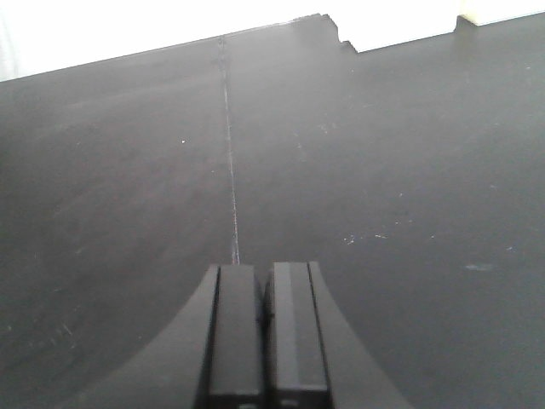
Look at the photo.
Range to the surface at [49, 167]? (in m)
0.464 m

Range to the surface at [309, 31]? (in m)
0.664 m

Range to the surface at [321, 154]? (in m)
0.390 m

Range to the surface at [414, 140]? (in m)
0.381 m

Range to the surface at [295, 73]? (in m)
0.547 m

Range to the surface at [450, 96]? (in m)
0.428 m

